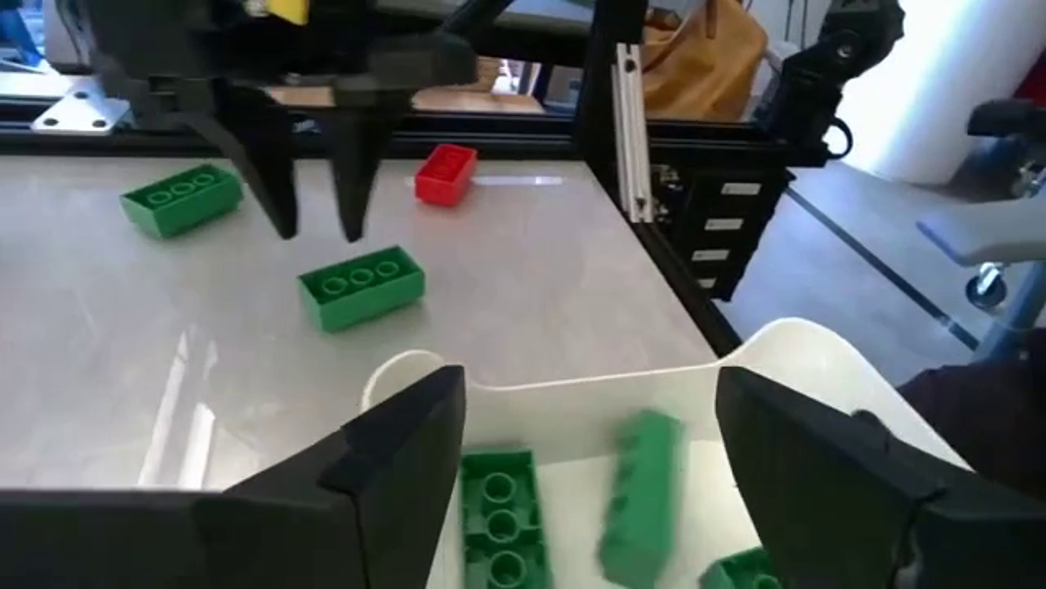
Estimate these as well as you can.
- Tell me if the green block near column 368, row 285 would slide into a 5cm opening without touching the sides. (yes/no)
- yes
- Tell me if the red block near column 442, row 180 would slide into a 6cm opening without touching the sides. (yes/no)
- yes
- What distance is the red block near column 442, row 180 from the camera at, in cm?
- roughly 41.5cm
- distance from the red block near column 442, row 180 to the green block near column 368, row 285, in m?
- roughly 0.140m
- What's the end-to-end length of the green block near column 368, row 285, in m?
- roughly 0.069m
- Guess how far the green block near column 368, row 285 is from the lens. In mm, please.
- roughly 307mm
